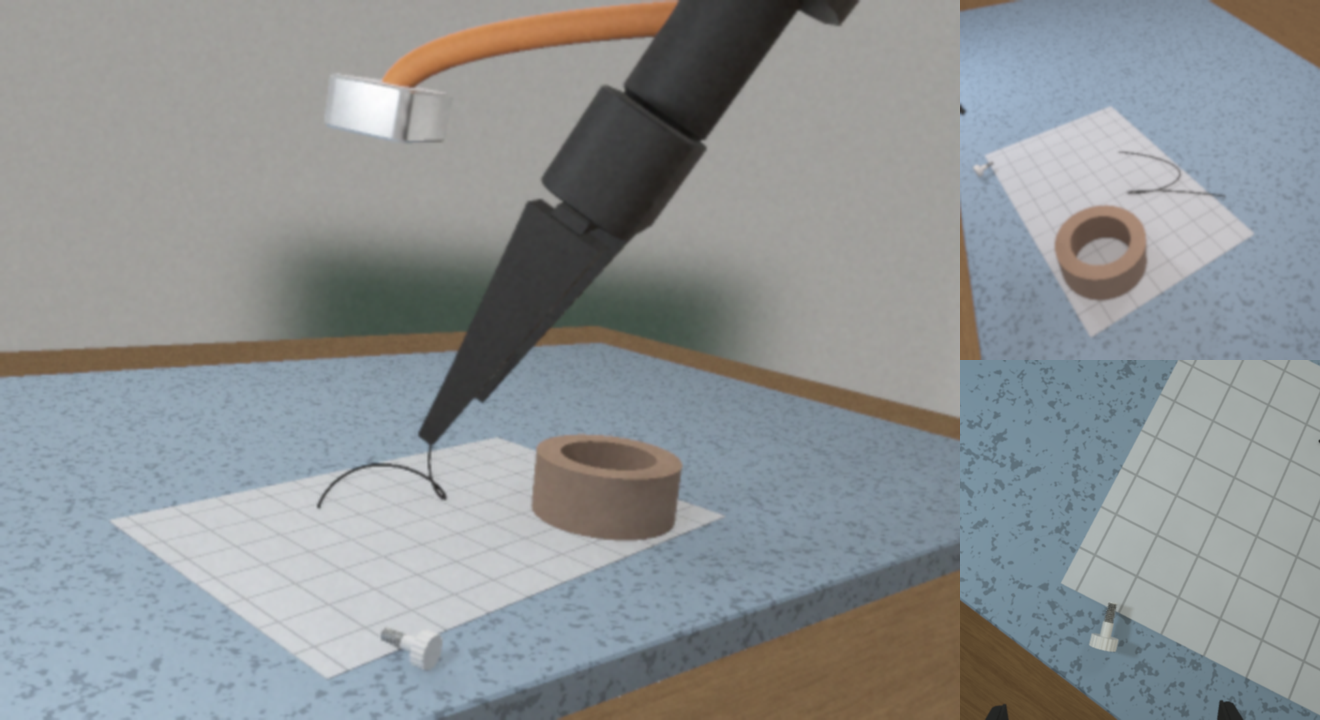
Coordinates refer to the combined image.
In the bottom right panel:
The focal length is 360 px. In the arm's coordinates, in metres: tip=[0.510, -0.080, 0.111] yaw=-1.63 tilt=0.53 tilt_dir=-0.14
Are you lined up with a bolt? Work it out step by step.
Bolt: pixel (1106, 633)
Going straight down, the gripper lands at: (1103, 648)
Gap right in the picture ≈ 0.001 m
Gap up in the picture ≈ 0.012 m
Picture right, in the arm's axes = (cos(yaw), sin(yaw)) = (cos(-1.63), sin(-1.63)) = (-0.059, -0.998)
Picture up, in the arm's axes = (-sin(yaw), cos(yaw)) = (0.998, -0.059)
Move = gap right × picture right + gap up × picture up = 0.001 × (-0.059, -0.998) + 0.012 × (0.998, -0.059) = (0.012, -0.002) m
Target = tip + move = (0.510, -0.080) + (0.012, -0.002) = (0.522, -0.082) m
Distance to move = √(0.012² + (-0.002)²) = 0.012 m
Lined up (within 0.02 m)? 0.012 < 0.02, so yes
